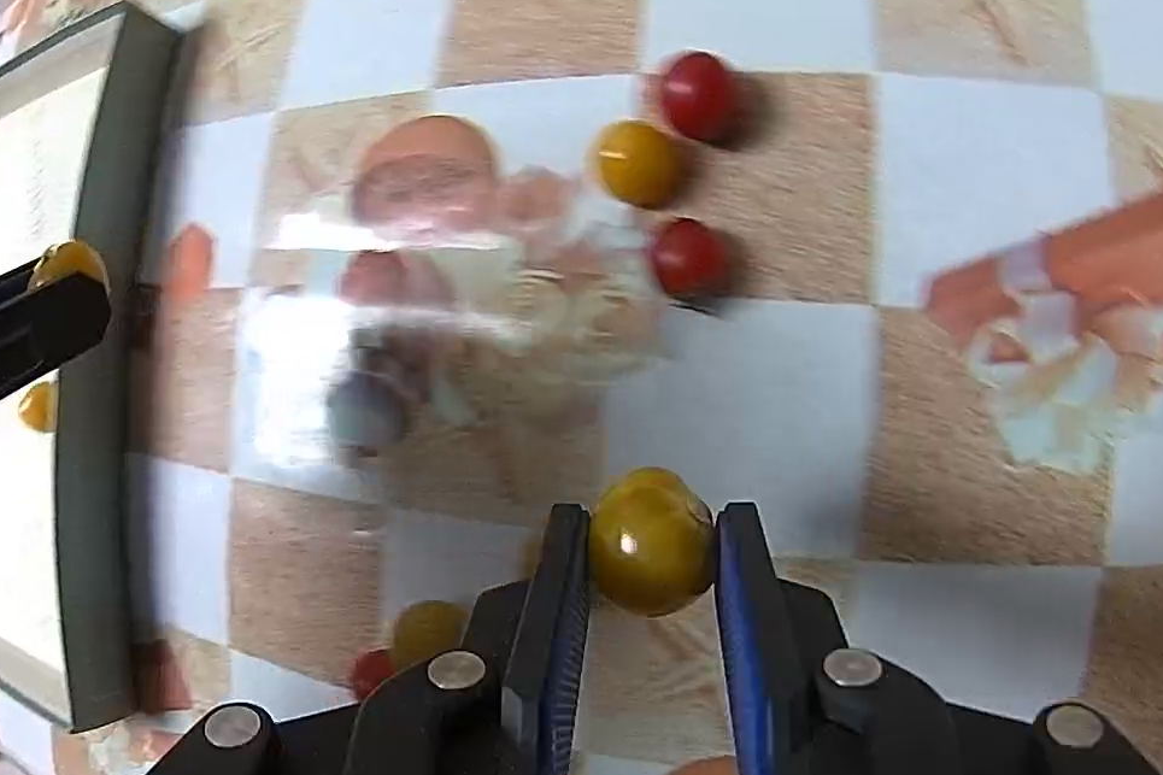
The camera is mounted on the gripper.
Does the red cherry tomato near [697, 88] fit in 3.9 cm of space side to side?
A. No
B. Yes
B.

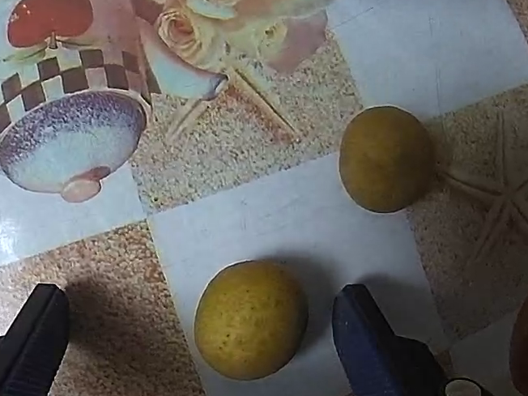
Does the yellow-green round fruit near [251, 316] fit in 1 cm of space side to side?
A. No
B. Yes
A.

